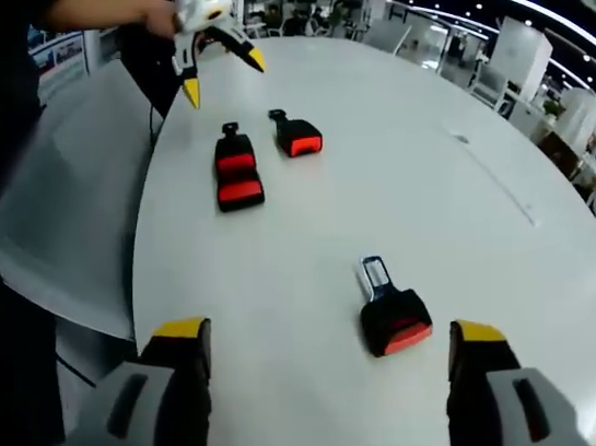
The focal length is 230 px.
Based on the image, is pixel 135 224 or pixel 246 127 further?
pixel 246 127

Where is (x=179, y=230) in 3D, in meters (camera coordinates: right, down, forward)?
(-0.131, 0.008, 0.233)

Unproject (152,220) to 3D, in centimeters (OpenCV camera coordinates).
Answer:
(-17.6, -0.3, 24.0)

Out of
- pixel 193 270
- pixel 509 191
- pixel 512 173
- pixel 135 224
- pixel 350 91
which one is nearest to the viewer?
pixel 193 270

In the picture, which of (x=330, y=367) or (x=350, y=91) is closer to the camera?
(x=330, y=367)

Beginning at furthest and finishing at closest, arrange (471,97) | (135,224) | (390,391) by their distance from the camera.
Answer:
(471,97)
(135,224)
(390,391)

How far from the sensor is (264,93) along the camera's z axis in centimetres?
46.8

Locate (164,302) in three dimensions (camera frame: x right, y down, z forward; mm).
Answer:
(-126, 73, 182)

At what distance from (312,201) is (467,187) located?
9.88 inches

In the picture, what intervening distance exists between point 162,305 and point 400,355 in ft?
0.706

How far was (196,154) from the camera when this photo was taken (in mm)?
317

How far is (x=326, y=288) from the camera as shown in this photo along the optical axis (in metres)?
0.197

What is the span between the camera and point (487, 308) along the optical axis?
17.3 cm

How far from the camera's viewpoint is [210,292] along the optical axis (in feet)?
0.630

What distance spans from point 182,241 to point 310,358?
0.170 meters

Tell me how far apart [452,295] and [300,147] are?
25.7 cm

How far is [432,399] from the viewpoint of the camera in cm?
12.7

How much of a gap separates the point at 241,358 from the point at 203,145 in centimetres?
30.3

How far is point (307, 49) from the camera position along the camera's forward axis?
0.880 metres

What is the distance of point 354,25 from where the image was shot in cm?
335.2

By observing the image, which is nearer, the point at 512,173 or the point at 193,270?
the point at 193,270

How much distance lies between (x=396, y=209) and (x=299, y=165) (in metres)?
0.136

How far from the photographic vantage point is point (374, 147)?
0.335 meters
